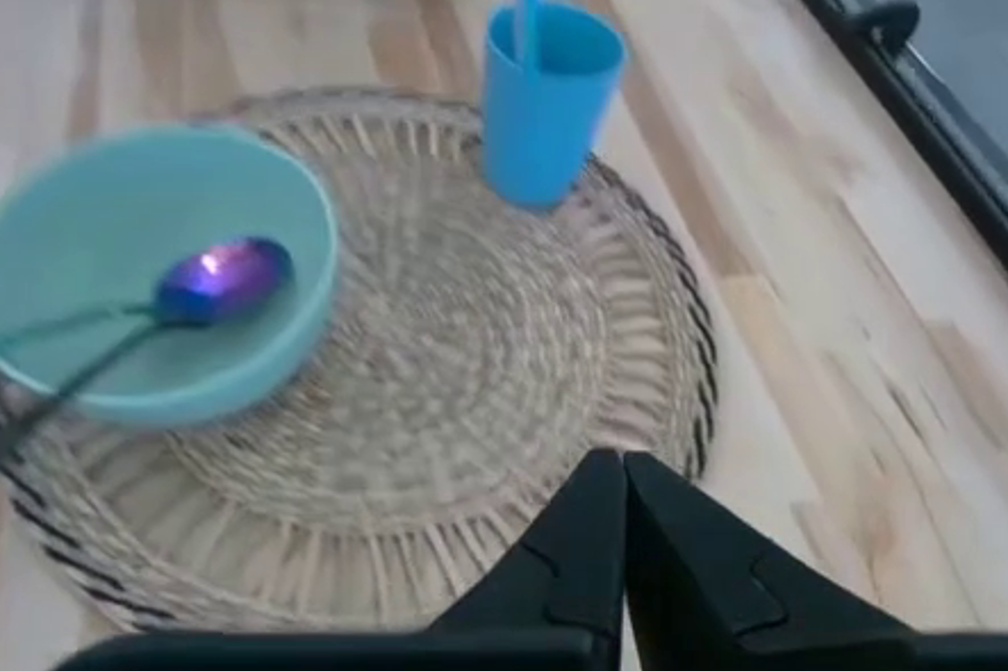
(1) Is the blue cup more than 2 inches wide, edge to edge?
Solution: Yes
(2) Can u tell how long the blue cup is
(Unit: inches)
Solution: ~4.7 inches
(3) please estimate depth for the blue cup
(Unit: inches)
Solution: ~15.6 inches
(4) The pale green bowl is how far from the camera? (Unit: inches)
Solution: ~14.4 inches
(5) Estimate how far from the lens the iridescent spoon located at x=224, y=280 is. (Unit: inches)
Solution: ~13.8 inches
